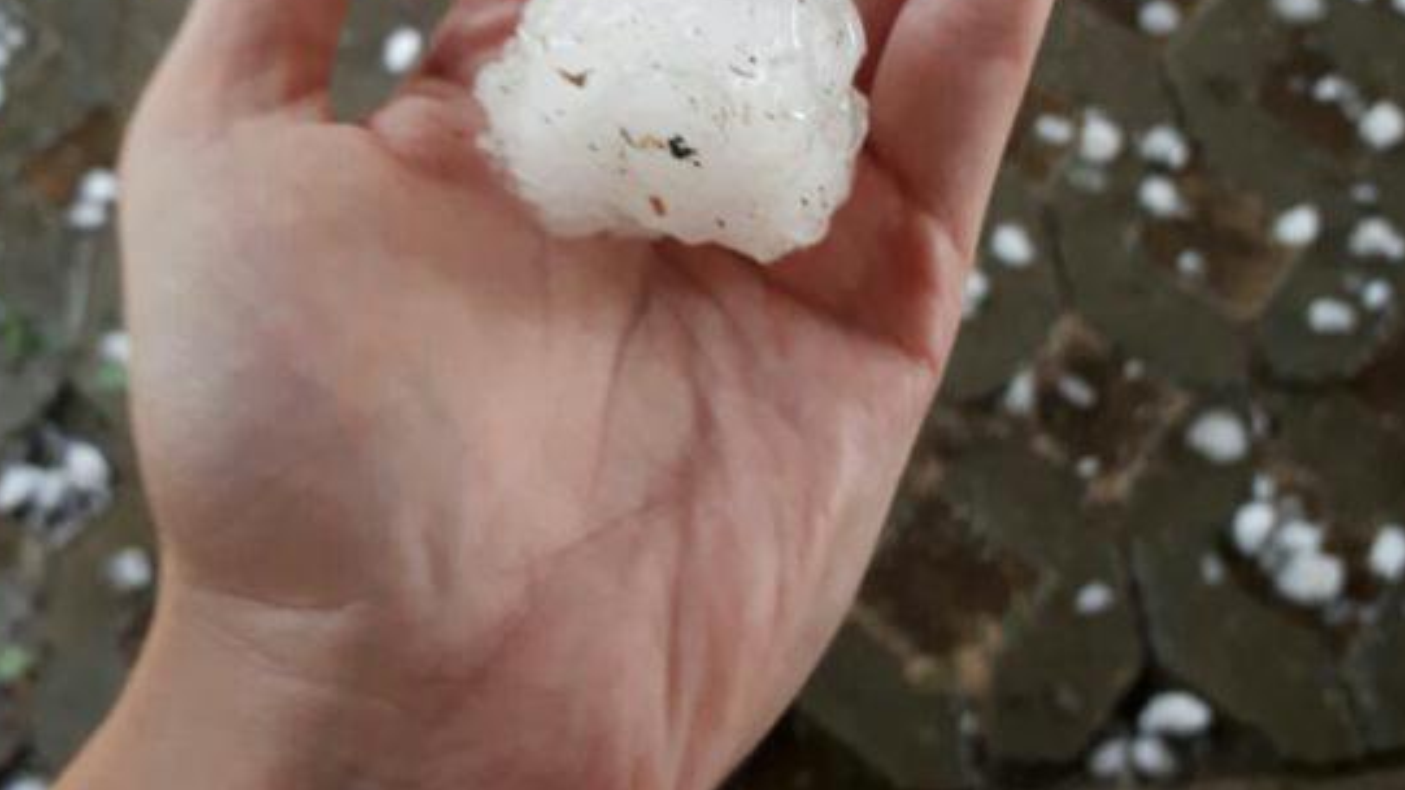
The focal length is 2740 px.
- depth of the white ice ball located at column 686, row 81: 13.1 inches
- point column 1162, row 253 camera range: 18.0 inches
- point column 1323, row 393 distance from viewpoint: 17.5 inches
